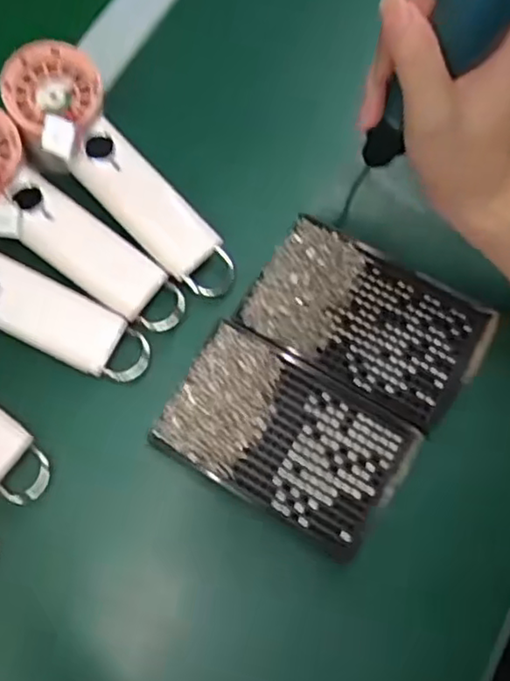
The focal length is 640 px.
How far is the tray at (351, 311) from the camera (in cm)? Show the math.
Edge pixels: (266, 263), (469, 381)
Physical size ≈ 14.4 cm
Apparent size = √((469 - 266)² + (381 - 263)²) = 235 px
Depth = focal length · physical size / apparent size = 640 · 14.4 / 235 = 39.2 cm
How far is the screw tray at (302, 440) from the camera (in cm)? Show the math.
Edge pixels: (185, 377), (387, 502)
Physical size ≈ 13.9 cm
Apparent size = √((387 - 185)² + (502 - 377)²) = 238 px
Depth = focal length · physical size / apparent size = 640 · 13.9 / 238 = 37.4 cm
